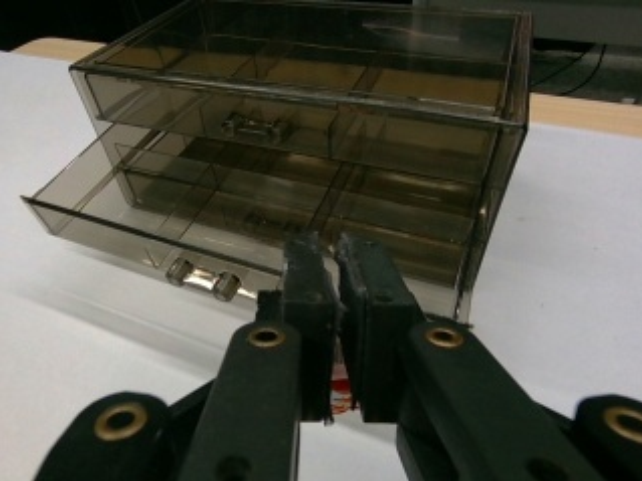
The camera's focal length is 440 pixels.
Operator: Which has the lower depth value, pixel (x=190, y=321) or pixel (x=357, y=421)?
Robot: Pixel (x=357, y=421)
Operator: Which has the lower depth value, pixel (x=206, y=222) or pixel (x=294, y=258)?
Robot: Pixel (x=294, y=258)
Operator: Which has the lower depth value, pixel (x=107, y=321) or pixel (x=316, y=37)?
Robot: Pixel (x=107, y=321)
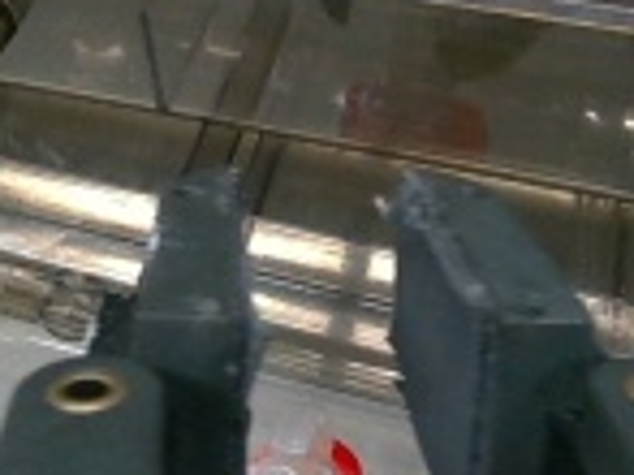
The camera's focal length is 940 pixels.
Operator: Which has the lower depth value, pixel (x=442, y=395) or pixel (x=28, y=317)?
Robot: Pixel (x=442, y=395)
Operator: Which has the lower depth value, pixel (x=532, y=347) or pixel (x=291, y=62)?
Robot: Pixel (x=532, y=347)
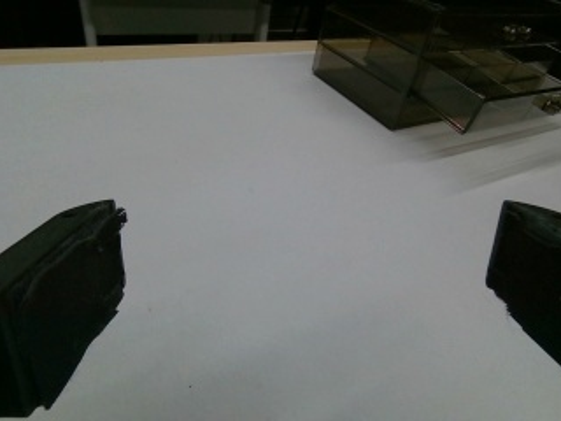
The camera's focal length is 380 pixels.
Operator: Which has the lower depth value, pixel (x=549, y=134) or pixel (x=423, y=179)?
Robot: Pixel (x=423, y=179)
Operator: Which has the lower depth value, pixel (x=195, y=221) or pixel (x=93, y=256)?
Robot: Pixel (x=93, y=256)
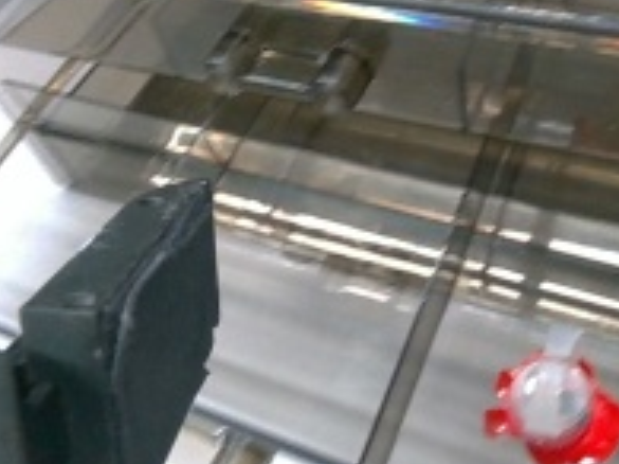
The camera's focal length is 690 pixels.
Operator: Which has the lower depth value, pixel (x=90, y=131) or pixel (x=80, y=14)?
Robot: Pixel (x=80, y=14)
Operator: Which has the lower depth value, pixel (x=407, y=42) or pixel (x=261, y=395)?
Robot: Pixel (x=407, y=42)
